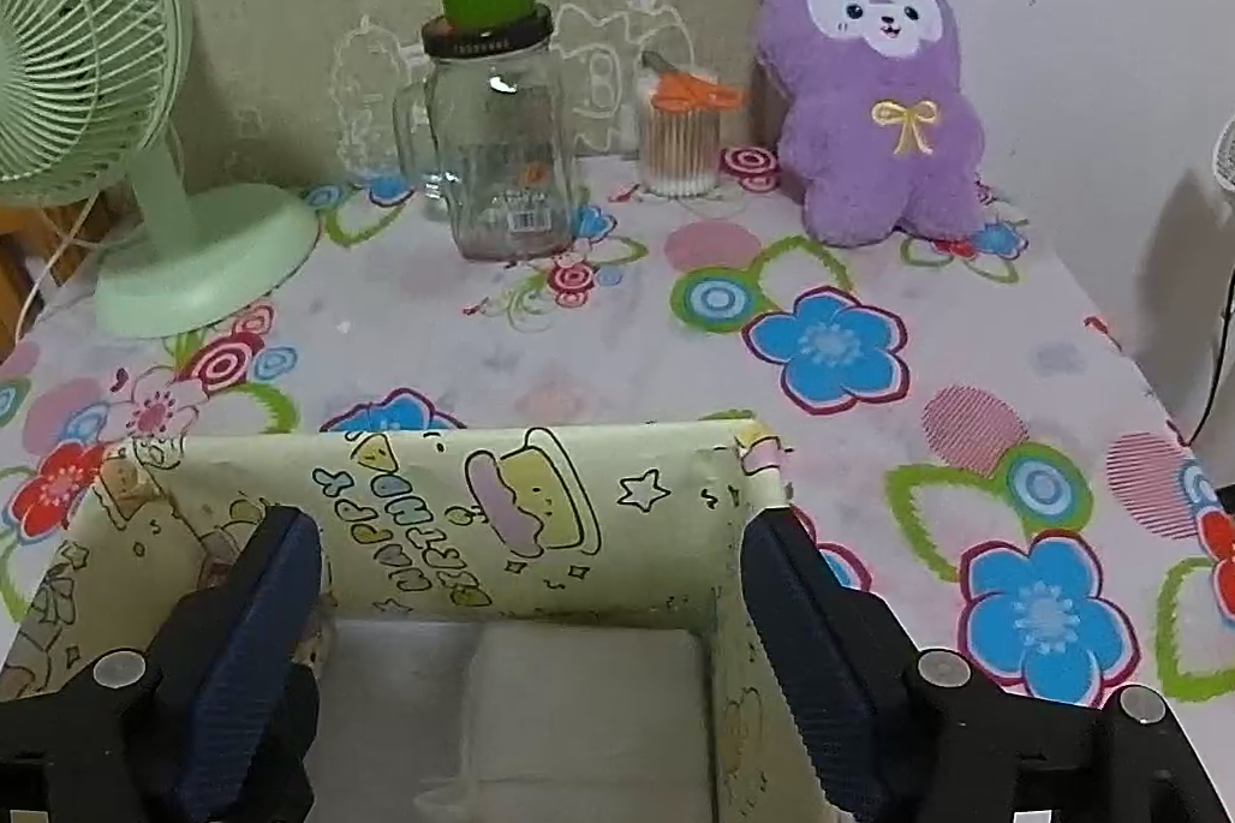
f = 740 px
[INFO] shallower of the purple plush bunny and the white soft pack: white soft pack
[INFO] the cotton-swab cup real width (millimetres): 56
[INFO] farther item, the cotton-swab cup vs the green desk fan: cotton-swab cup
